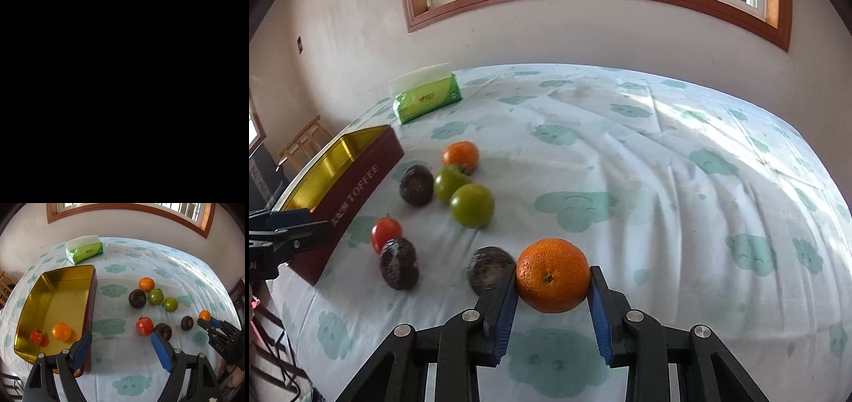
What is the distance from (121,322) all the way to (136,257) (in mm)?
276

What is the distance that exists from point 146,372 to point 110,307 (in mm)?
154

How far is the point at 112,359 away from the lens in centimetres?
14.8

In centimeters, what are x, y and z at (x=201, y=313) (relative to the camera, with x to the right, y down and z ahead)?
(19.0, 1.5, 16.5)

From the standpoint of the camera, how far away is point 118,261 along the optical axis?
1.008 ft

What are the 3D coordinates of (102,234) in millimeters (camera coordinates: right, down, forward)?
(-161, -619, 615)

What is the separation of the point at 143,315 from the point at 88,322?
0.115 meters

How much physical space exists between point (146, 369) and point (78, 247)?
0.396 m

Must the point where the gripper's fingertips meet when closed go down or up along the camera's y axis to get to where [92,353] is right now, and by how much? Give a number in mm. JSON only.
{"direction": "down", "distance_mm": 50}

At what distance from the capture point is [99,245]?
30.0cm

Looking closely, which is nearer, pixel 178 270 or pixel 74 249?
pixel 74 249

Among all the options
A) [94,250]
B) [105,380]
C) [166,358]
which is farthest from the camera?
[94,250]

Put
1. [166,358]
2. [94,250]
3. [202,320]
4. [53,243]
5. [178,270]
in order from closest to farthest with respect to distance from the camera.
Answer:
1. [166,358]
2. [202,320]
3. [94,250]
4. [178,270]
5. [53,243]

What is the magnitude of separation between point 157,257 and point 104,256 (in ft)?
0.768

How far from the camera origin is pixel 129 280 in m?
0.258

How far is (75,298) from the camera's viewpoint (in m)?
0.211

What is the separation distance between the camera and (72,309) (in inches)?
7.68

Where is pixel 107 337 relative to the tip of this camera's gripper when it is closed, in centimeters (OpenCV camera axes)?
(-2.7, 2.2, 4.0)

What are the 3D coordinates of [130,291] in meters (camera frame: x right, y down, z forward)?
(0.021, -0.038, 0.233)

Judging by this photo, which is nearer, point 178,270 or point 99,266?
point 99,266

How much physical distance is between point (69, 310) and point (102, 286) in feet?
0.340

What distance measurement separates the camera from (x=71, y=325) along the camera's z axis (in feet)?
0.574

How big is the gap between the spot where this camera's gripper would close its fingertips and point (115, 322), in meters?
0.059

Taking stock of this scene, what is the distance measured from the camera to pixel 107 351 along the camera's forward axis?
155 mm

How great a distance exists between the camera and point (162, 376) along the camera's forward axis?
0.430 ft

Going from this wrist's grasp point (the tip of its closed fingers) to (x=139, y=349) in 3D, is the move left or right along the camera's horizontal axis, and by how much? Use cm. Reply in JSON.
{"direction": "right", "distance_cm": 3.3}
